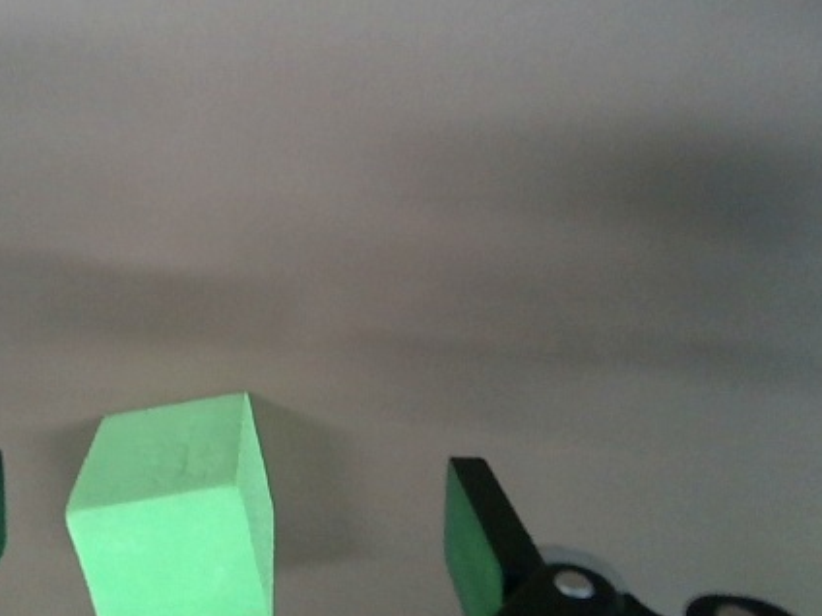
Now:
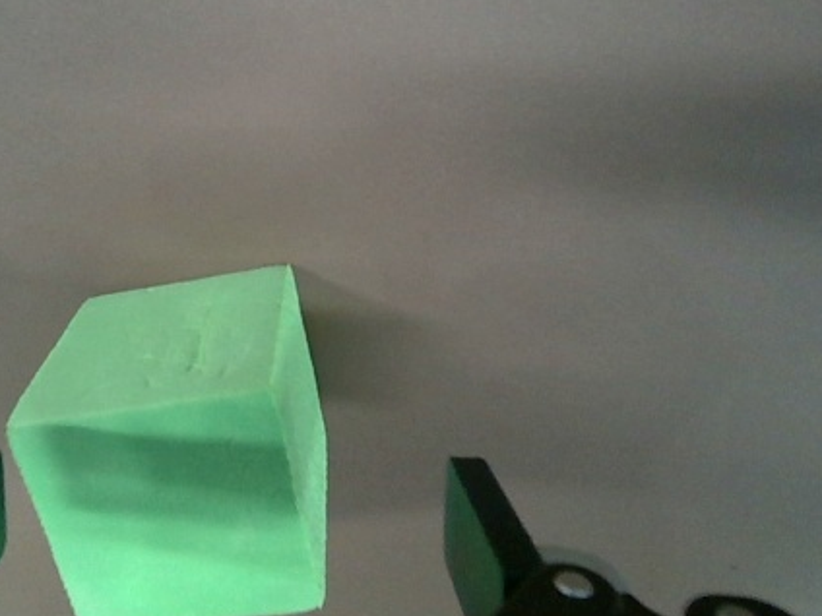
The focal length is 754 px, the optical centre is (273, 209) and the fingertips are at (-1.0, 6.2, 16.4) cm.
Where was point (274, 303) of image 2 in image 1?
[236, 422]
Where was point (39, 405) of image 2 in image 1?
[85, 497]
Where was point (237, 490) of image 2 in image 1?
[214, 553]
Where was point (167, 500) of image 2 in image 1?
[168, 561]
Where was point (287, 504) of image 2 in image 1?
[246, 560]
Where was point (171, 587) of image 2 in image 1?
out of view
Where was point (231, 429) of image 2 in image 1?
[210, 512]
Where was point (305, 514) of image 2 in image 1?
[258, 566]
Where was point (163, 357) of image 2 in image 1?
[165, 463]
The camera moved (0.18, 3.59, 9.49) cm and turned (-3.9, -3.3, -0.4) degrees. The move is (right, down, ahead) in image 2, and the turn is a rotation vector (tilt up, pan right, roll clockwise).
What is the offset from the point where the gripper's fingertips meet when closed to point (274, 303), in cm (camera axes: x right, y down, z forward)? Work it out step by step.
In image 1: (236, 422)
Lens distortion: small
Without the rotation = (236, 422) rotated by (3.9, 3.3, 0.4) degrees = (278, 367)
Parallax in y = 367 − 303 = 64 px
Pixels from centre = 367 − 209 = 158 px
Depth = (focal length × move down − pixels from centre × move ahead) / parallax = (754 × 3.59 − 158 × 9.49) / 64 = (2706.86 − 1499.42) / 64 = 1207.44 / 64 = 18.9 cm
Right of the camera = (x − centre x) × depth / focal length = (274 − 273) × 18.9 / 754 = 0.0 cm
Down from the camera = (y − centre y) × depth / focal length = (303 − 209) × 18.9 / 754 = 2.4 cm
Offset = (right, down, depth) − fingertips = (0.0, 2.4, 18.9) − (-1.0, 6.2, 16.4) = (1.0, -3.8, 2.5) cm
Between the fingers? no
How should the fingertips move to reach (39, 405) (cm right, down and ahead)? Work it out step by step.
In image 1: (85, 497)
Lens distortion: small
Without the rotation = (85, 497) rotated by (3.9, 3.3, 0.4) degrees = (133, 435)
Parallax in x = 133 − 39 = 94 px
Pixels from centre = 133 − 273 = -140 px
Depth = (focal length × move right − pixels from centre × move ahead) / parallax = (754 × 0.18 − (-140) × 9.49) / 94 = (135.72 − (-1328.6)) / 94 = 1464.32 / 94 = 15.6 cm
Right of the camera = (x − centre x) × depth / focal length = (39 − 273) × 15.6 / 754 = -4.8 cm
Down from the camera = (y − centre y) × depth / focal length = (405 − 209) × 15.6 / 754 = 4.1 cm
Offset = (right, down, depth) − fingertips = (-4.8, 4.1, 15.6) − (-1.0, 6.2, 16.4) = (-3.8, -2.1, -0.8) cm
Between the fingers? no
